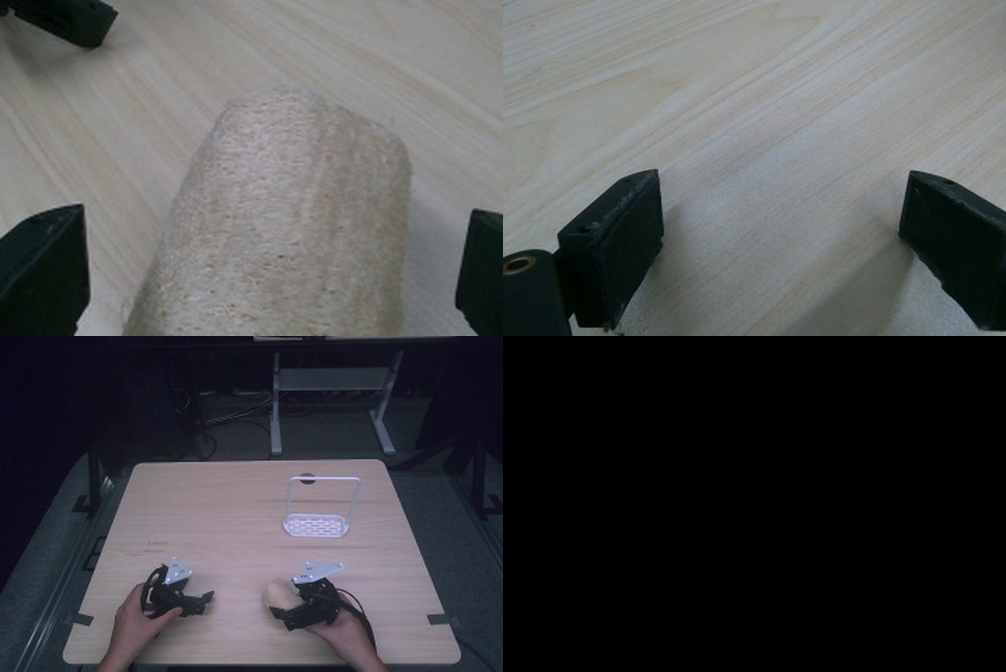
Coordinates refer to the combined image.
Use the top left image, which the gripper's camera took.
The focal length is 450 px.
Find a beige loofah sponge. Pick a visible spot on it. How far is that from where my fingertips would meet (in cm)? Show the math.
Where the fingertips would meet: at (263, 219), depth ≈ 11.2 cm
Beige loofah sponge: at (287, 256), depth ≈ 9.0 cm
Forward = object depth − fingertip depth = 9.0 − 11.2 = -2.2 cm
Right of the fingertips ≈ 0.3 cm
Down from the fingertips ≈ 0.6 cm
Total distance = √(forward² + right² + down²) = √((-2.2)² + 0.3² + 0.6²) = 2.3 cm
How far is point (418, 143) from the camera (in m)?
0.168
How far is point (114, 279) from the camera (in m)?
0.157
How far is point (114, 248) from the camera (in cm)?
16.3
